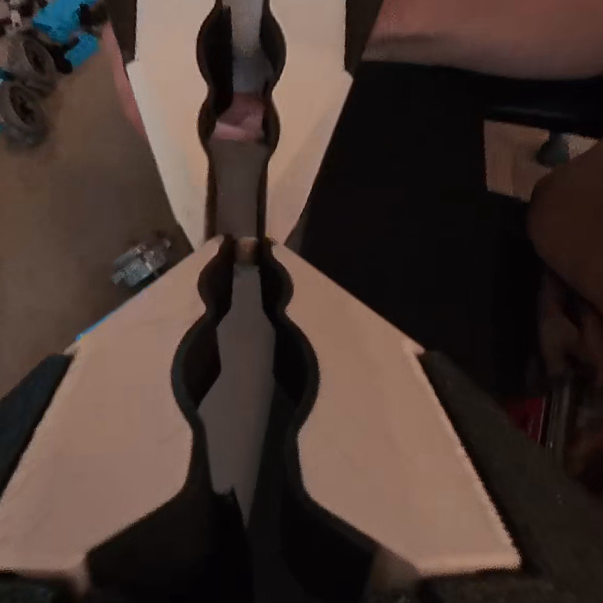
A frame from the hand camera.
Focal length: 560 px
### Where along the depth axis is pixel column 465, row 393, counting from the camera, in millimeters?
89 millimeters

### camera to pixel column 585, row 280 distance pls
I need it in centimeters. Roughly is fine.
31 centimeters

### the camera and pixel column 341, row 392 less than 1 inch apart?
nope

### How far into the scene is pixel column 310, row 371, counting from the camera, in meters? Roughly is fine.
0.09 meters

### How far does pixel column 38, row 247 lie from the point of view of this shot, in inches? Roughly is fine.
12 inches

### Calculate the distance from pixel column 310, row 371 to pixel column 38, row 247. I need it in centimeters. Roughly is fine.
25 centimeters

